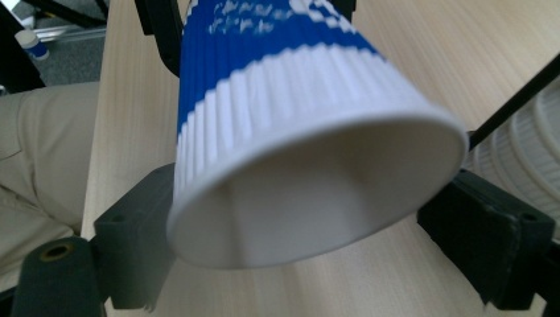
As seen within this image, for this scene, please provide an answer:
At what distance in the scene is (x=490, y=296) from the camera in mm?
70

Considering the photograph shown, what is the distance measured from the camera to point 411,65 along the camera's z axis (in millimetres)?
259

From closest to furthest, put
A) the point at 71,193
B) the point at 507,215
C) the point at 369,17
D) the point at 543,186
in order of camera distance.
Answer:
the point at 507,215 → the point at 543,186 → the point at 369,17 → the point at 71,193

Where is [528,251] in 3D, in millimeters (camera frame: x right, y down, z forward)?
(56, 21, 64)

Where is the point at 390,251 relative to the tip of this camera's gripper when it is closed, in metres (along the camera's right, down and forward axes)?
(0.063, 0.051, 0.071)

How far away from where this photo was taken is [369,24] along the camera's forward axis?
0.285 m

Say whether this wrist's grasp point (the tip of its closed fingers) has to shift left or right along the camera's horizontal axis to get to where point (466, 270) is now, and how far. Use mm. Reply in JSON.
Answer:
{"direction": "right", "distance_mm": 42}

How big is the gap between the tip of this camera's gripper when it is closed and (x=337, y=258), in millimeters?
93

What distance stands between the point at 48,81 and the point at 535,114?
1.242 meters

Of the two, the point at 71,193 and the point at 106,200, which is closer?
the point at 106,200

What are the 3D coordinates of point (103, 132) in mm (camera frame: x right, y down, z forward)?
(-139, -21, 225)

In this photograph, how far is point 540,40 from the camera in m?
0.272

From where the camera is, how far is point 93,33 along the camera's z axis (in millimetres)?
1050

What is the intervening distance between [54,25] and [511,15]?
4.493 feet

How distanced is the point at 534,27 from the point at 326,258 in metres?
0.309

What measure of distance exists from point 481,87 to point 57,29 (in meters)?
1.322

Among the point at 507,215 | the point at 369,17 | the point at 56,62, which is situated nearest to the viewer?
the point at 507,215

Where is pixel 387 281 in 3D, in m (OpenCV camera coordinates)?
(0.067, 0.076, 0.175)

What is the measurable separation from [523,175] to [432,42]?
0.185 metres

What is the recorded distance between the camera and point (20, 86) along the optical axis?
0.382 meters

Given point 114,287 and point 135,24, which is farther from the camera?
point 135,24

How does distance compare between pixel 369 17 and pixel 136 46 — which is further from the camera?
pixel 369 17

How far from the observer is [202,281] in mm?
175

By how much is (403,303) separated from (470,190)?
124 mm

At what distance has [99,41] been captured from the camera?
1.034 metres

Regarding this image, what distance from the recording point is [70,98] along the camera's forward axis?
342 millimetres

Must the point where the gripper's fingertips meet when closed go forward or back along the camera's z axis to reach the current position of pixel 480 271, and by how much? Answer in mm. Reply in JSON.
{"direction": "back", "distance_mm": 40}
